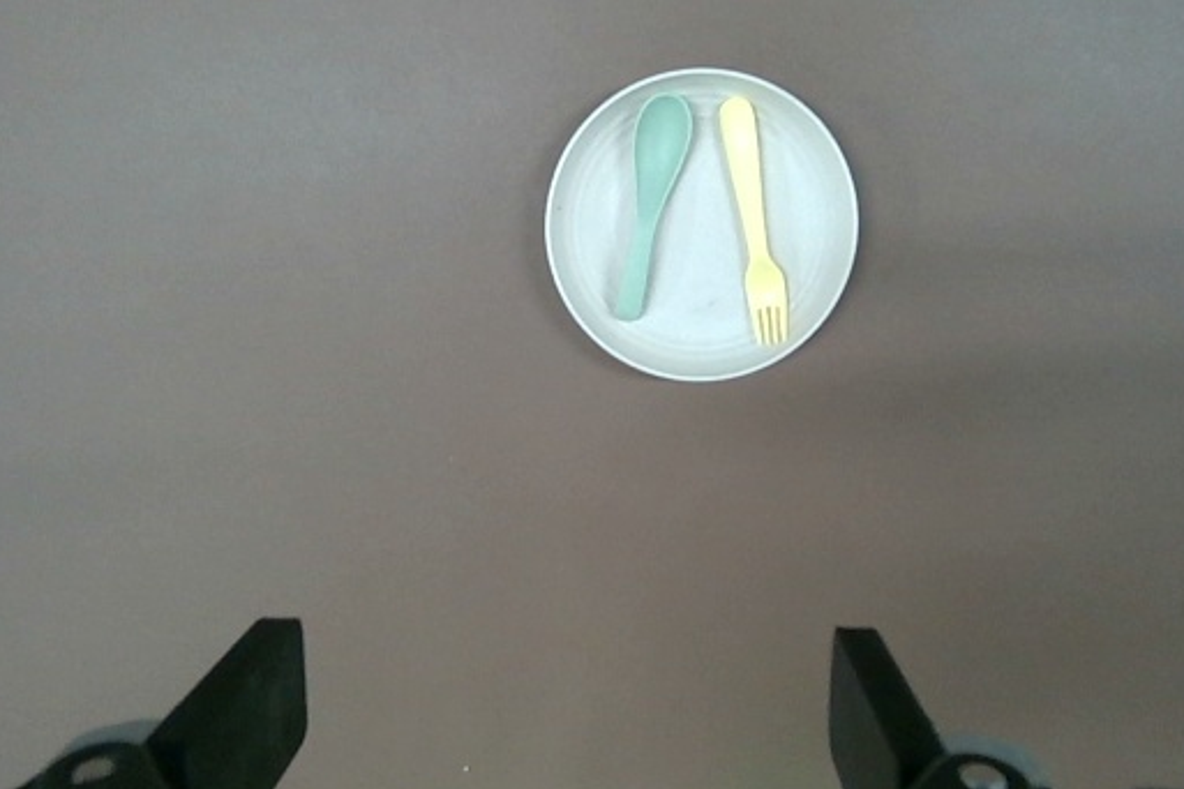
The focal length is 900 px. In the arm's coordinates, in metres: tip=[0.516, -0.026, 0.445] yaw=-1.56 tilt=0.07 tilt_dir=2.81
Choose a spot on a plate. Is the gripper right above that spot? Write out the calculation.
Plate: pixel (693, 331)
Going straight down, the gripper lands at: (625, 334)
Error right in the image ≈ 0.046 m
Error up in the image ≈ 0.002 m
Image right, in the arm's axes = (cos(yaw), sin(yaw)) = (cos(-1.56), sin(-1.56)) = (0.011, -1.000)
Image up, in the arm's axes = (-sin(yaw), cos(yaw)) = (1.000, 0.011)
Move = error right · image right + error up · image up = 0.046 · (0.011, -1.000) + 0.002 · (1.000, 0.011) = (0.003, -0.046) m
New position = tip + move = (0.516, -0.026) + (0.003, -0.046) = (0.519, -0.072) m
Length of the move = √(0.003² + (-0.046)²) = 0.046 m
Lined up (within 0.02 m)? 0.046 ≥ 0.02, so no
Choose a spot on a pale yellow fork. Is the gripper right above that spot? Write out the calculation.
Pale yellow fork: pixel (765, 282)
Going straight down, the gripper lands at: (625, 334)
Error right in the image ≈ 0.092 m
Error up in the image ≈ 0.034 m
Image right, in the arm's axes = (cos(yaw), sin(yaw)) = (cos(-1.56), sin(-1.56)) = (0.011, -1.000)
Image up, in the arm's axes = (-sin(yaw), cos(yaw)) = (1.000, 0.011)
Move = error right · image right + error up · image up = 0.092 · (0.011, -1.000) + 0.034 · (1.000, 0.011) = (0.035, -0.092) m
New position = tip + move = (0.516, -0.026) + (0.035, -0.092) = (0.551, -0.118) m
Length of the move = √(0.035² + (-0.092)²) = 0.098 m
Lined up (within 0.02 m)? 0.098 ≥ 0.02, so no
